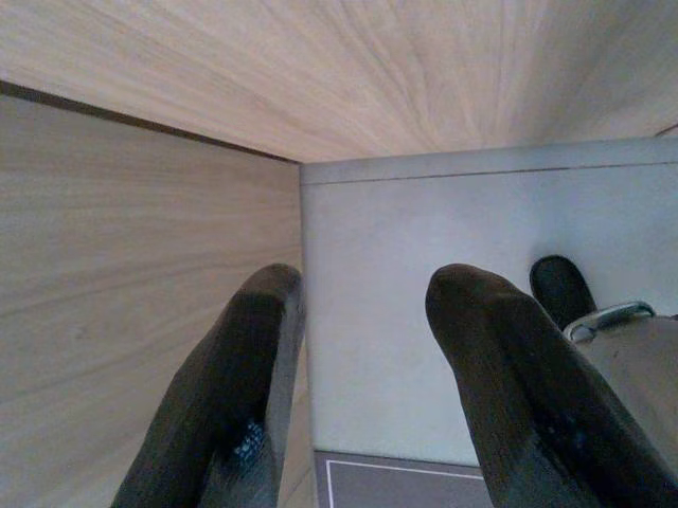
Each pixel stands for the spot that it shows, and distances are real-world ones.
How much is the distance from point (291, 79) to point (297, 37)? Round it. Around 0.07 meters, point to point.
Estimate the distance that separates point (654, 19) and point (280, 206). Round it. Straight line: 0.51 meters.
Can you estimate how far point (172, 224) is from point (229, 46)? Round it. approx 0.25 meters
